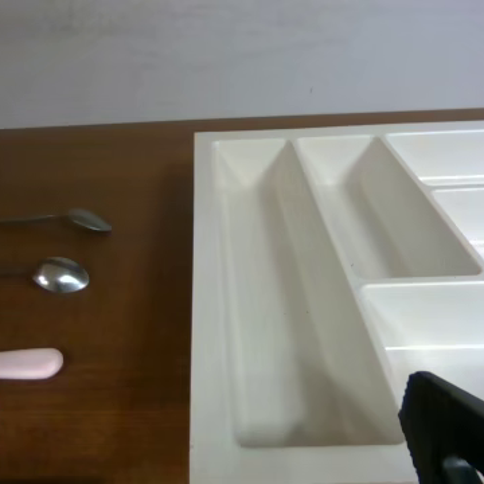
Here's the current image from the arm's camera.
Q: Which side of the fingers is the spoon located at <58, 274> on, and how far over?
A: It's 10.5 centimeters to the left.
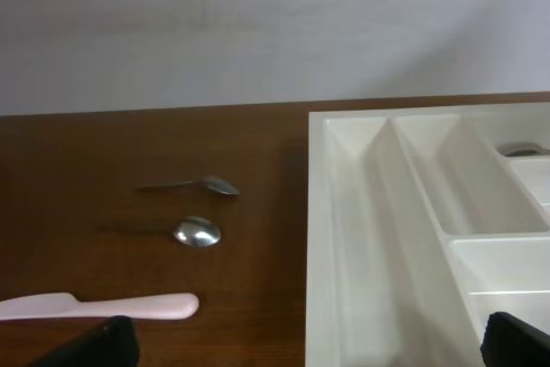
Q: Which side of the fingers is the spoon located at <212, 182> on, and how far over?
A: It's 10.8 centimeters to the left.
